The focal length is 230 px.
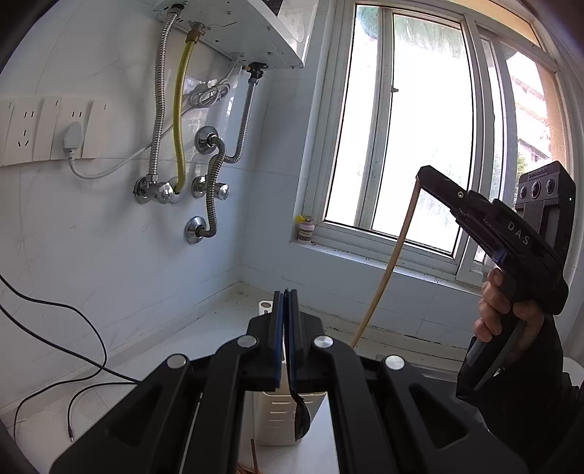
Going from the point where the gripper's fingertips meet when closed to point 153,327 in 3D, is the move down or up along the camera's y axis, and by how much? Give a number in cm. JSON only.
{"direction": "down", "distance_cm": 15.6}

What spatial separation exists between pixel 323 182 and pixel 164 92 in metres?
0.491

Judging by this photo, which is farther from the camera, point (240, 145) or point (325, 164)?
point (325, 164)

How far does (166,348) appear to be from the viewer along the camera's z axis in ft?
1.370

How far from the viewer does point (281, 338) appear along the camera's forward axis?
8.4cm

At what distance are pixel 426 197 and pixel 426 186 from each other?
0.535 meters

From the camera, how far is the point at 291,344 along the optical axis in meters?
0.079

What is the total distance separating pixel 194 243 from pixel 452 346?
78.5 cm

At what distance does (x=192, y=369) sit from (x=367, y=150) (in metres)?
0.690

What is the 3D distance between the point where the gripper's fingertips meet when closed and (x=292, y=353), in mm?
56

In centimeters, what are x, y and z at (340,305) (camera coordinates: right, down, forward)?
(14.9, 17.6, 61.8)

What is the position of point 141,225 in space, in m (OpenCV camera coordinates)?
(-0.271, -0.036, 0.349)

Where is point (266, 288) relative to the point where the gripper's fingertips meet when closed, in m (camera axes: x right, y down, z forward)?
(-0.070, 0.105, 0.577)

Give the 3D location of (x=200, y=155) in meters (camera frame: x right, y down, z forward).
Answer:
(-0.192, -0.193, 0.433)

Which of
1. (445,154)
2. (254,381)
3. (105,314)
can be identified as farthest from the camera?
(445,154)

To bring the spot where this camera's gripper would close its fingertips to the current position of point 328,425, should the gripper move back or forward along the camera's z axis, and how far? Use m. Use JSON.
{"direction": "forward", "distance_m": 0.176}

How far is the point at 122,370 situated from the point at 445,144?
1.014 metres

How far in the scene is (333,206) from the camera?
0.681m

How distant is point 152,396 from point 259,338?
0.048 meters

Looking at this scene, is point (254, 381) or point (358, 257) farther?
point (358, 257)

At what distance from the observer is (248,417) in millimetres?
304

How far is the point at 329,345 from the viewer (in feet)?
0.250

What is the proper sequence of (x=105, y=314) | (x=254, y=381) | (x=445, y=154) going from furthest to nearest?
1. (x=445, y=154)
2. (x=105, y=314)
3. (x=254, y=381)

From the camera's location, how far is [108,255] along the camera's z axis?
0.292 m

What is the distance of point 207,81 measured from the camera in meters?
0.357

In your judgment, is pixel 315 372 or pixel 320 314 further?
pixel 320 314

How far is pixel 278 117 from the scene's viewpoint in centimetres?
58.1
